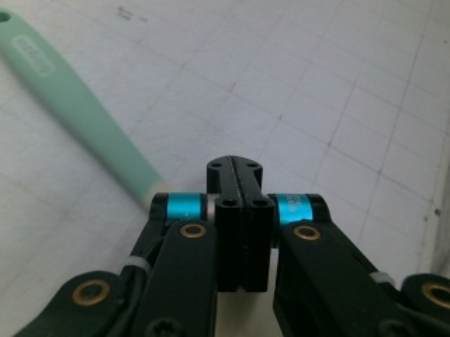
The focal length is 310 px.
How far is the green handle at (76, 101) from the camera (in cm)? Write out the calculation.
Actual span ≈ 1.7 cm
Edge pixels: (58, 118), (89, 90)
Span in pixels = sqrt((89 - 58)^2 + (118 - 90)^2) = 42 px
Depth = focal length * actual span / span in pixels = 310 * 1.7 / 42 = 12.5 cm
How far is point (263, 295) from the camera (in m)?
0.090
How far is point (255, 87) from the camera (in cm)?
13.8
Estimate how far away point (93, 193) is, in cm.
10.9
